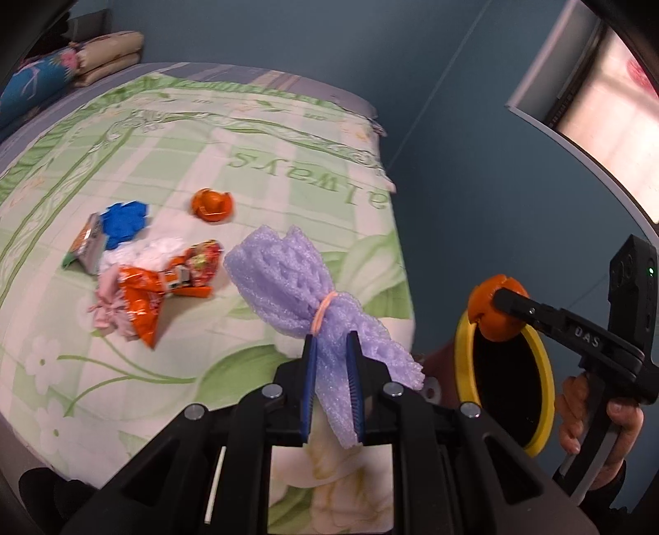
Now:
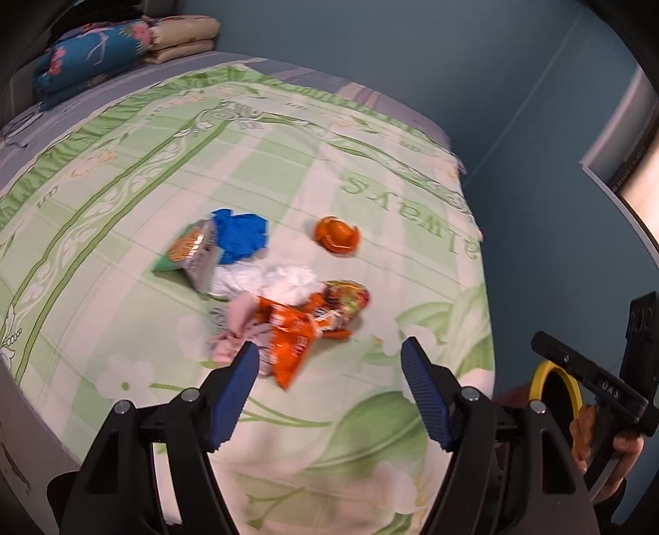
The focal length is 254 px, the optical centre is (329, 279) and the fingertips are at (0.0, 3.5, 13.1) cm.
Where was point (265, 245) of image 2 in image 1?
[146, 226]
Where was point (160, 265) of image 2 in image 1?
[66, 260]
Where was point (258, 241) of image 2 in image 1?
[138, 223]
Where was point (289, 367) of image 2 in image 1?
[150, 324]
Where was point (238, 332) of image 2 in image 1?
[109, 298]
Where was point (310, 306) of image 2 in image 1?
[169, 267]
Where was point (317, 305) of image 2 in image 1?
[174, 265]
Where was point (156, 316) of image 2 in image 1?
[63, 301]
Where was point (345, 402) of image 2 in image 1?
[210, 358]
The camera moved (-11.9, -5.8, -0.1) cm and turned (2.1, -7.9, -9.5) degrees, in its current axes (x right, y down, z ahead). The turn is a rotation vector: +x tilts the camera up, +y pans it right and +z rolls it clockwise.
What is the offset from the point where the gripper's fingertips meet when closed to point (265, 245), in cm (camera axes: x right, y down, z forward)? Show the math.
Match in image 1: (146, 226)
Lens distortion: too large to triangulate
Depth ≈ 31.1 cm
Right of the camera ≈ -8.0 cm
Down from the camera ≈ -4.4 cm
From the fingertips = (right, down, depth) − fingertips = (-8.0, -4.4, 31.1) − (0.0, 3.5, 13.1) = (-8.0, -7.9, 18.0) cm
Would the fingertips close on that exact spot? no
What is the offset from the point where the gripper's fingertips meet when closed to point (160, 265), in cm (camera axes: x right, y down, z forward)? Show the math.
Match in image 1: (66, 260)
Lens distortion: too large to triangulate
Depth ≈ 24.4 cm
Right of the camera ≈ -19.4 cm
Down from the camera ≈ -1.6 cm
From the fingertips = (right, down, depth) − fingertips = (-19.4, -1.6, 24.4) − (0.0, 3.5, 13.1) = (-19.4, -5.1, 11.3) cm
Would the fingertips close on that exact spot? no
